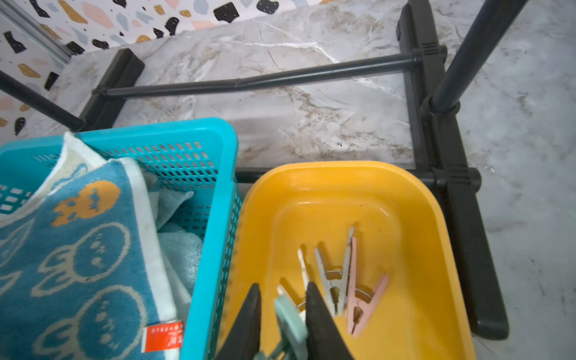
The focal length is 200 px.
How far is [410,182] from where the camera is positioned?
162mm

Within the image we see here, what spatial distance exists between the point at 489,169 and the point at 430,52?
139 mm

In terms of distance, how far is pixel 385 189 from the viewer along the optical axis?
0.193 m

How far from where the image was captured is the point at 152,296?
16.6 cm

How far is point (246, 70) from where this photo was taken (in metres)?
0.373

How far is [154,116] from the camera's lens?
1.255 feet

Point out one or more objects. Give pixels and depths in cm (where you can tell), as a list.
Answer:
- mint green clothespin (289,315)
- yellow tray (406,187): 17.1 cm
- pale blue towel (180,246): 20.8 cm

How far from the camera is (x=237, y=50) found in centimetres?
40.3

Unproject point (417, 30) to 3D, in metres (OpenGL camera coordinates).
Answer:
(0.170, 0.176, -0.256)

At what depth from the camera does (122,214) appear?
0.199 meters

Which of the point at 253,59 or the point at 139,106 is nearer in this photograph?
the point at 253,59

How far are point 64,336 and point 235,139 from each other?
185 mm

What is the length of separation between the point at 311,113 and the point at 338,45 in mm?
137

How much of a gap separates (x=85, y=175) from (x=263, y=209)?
0.194 metres

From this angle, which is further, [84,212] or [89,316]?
[84,212]

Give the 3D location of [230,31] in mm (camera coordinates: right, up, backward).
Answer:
(-116, 297, -436)

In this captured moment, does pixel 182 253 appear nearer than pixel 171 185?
Yes

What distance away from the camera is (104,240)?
0.604ft
